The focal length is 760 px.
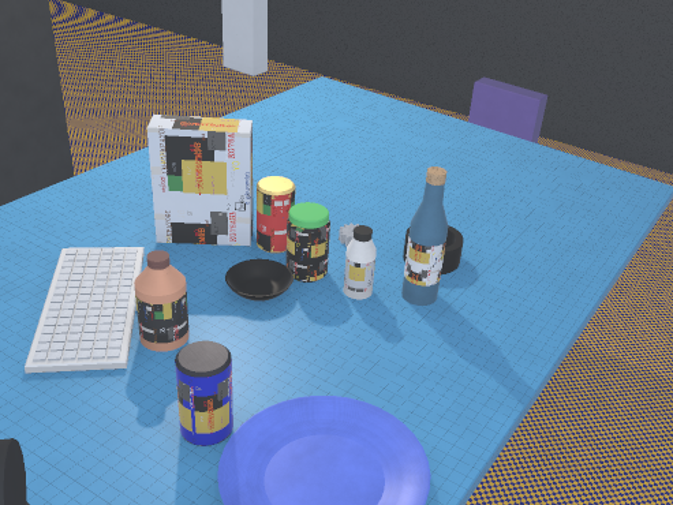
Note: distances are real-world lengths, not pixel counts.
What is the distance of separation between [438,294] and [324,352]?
0.828ft

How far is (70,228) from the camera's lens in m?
1.38

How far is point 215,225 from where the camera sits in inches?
52.89

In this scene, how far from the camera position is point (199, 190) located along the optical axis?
1.31 meters

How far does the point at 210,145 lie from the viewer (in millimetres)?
1262

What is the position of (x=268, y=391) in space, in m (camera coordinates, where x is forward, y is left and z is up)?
(1.053, 0.093, -0.191)

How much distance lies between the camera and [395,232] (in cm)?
143.8

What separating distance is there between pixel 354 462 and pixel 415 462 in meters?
0.08

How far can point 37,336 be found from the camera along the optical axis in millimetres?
1106

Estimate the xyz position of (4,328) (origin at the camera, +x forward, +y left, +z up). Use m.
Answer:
(1.140, 0.479, -0.110)

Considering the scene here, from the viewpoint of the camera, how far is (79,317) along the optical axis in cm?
114.3

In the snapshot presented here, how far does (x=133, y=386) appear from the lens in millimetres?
1048

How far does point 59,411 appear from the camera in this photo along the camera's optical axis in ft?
3.29

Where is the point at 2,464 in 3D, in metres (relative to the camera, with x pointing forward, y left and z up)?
(0.735, 0.312, -0.199)
